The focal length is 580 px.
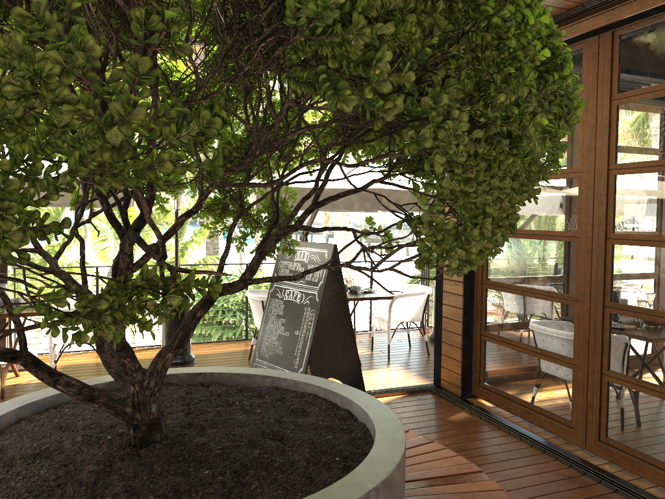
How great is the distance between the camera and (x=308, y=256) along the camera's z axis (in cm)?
468

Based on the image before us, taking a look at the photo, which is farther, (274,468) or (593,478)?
(593,478)

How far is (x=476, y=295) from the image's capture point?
16.7 feet

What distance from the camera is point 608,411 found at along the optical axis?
12.4ft

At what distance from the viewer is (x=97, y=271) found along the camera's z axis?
21.7 feet

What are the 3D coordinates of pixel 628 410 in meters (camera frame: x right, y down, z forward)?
(1.88, 1.09, 3.65)

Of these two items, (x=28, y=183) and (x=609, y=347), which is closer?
(x=28, y=183)

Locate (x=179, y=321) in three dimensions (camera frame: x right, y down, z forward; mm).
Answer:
(-1610, 871, 6062)

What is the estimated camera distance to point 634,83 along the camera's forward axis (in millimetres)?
3604

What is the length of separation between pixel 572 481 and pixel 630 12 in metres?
2.87

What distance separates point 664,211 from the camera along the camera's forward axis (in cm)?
341

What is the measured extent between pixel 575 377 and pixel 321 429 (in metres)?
2.60

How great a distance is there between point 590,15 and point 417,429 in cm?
314

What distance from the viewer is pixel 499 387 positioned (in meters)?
4.82

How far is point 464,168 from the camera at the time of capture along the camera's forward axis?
1013mm

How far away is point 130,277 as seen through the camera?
39.3 inches

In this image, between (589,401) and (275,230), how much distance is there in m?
2.55

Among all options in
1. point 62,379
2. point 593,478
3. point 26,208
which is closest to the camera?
point 62,379

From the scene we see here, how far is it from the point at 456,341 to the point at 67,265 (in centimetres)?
756

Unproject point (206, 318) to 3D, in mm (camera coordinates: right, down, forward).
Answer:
(-2559, 1624, 11668)

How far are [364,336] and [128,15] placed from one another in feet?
22.7

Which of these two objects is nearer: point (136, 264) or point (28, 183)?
point (28, 183)

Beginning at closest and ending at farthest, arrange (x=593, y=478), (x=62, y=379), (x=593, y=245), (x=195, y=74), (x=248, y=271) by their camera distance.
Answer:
(x=195, y=74)
(x=62, y=379)
(x=248, y=271)
(x=593, y=478)
(x=593, y=245)
